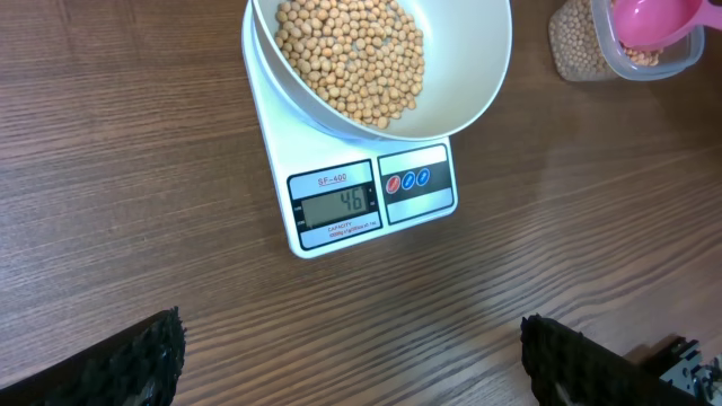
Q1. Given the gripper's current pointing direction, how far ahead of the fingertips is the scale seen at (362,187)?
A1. 18.4cm

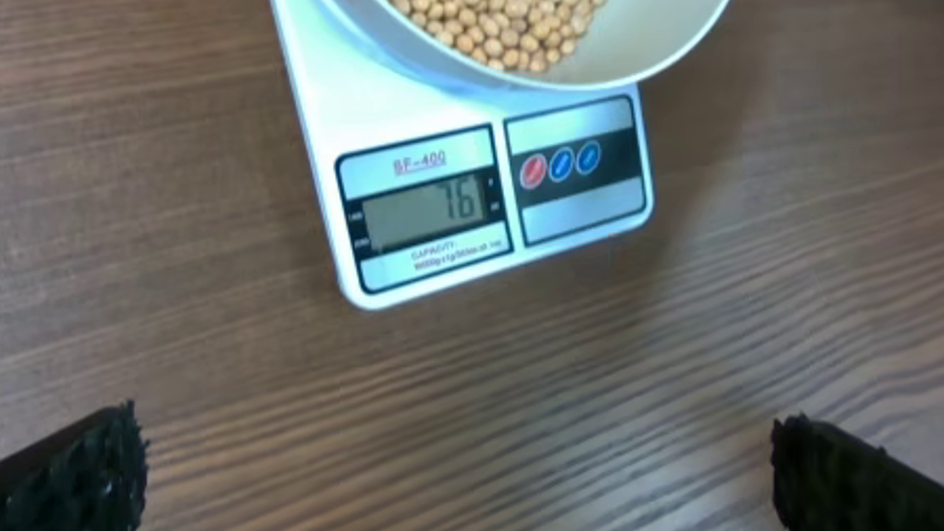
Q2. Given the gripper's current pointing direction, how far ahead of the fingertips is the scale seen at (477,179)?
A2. 18.5cm

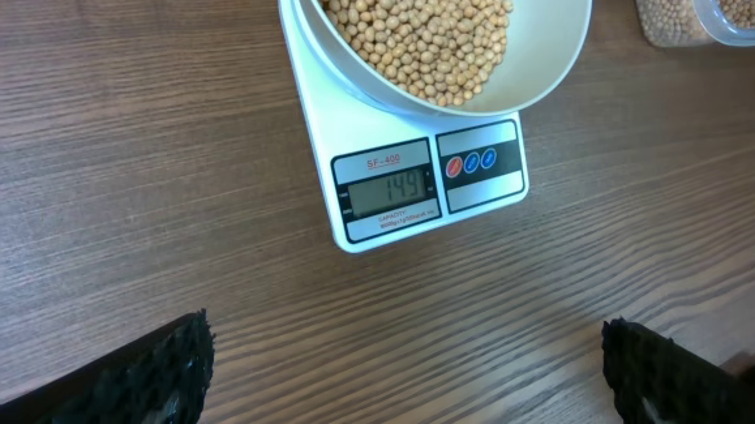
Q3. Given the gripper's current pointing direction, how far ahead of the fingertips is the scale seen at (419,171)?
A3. 18.6cm

